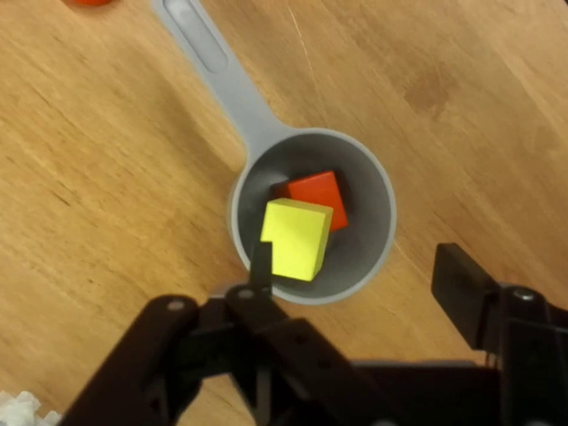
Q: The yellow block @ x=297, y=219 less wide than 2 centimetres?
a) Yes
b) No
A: b
